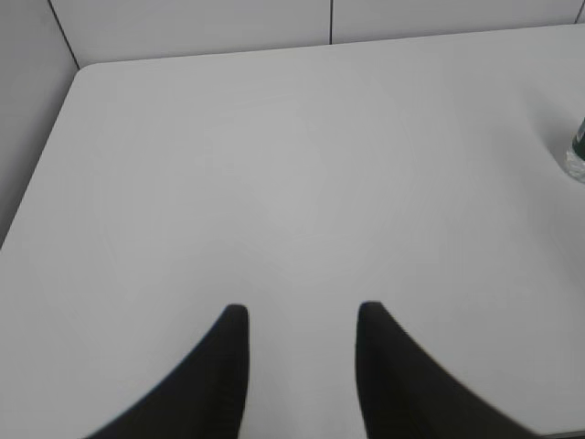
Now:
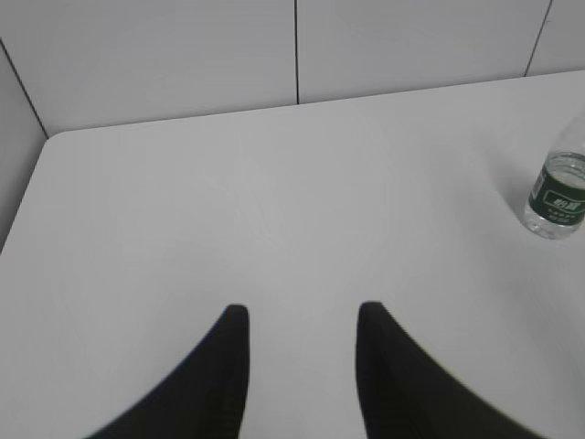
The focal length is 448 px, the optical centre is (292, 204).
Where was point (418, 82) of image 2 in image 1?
[460, 25]
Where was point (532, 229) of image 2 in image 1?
[573, 175]
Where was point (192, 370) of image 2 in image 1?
on the gripper
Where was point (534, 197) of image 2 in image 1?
[578, 140]
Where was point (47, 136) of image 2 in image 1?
[77, 66]
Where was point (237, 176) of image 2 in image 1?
[265, 113]
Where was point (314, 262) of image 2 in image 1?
[341, 198]
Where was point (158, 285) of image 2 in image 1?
[184, 213]
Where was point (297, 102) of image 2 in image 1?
[330, 42]
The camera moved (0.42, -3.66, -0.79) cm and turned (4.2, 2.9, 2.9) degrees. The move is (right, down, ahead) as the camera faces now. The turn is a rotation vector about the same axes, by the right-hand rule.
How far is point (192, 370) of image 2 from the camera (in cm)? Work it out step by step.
In image 1: it moves with the camera, so can't triangulate
Depth ≈ 8.5 cm
